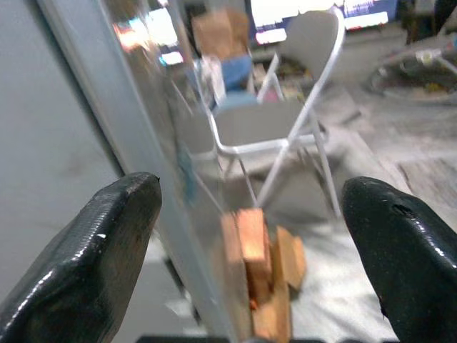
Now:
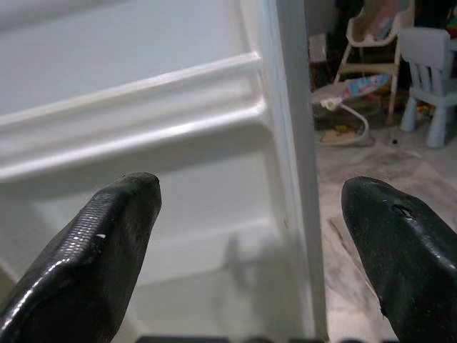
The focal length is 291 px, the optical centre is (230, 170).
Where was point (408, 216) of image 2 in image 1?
on the gripper
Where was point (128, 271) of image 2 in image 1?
on the gripper
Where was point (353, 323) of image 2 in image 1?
hidden
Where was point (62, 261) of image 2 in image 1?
on the gripper
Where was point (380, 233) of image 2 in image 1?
on the gripper
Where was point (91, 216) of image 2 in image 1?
on the gripper
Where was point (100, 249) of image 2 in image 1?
on the gripper
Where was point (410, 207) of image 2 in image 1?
on the gripper
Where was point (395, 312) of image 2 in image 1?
on the gripper
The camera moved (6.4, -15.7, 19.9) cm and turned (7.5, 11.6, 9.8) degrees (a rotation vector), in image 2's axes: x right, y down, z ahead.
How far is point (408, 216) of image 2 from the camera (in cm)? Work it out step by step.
Same point in image 1: it moves with the camera, so can't triangulate
Depth by eye ≈ 7.0 cm
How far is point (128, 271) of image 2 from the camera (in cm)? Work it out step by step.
Same point in image 1: it moves with the camera, so can't triangulate
Depth by eye ≈ 7.3 cm
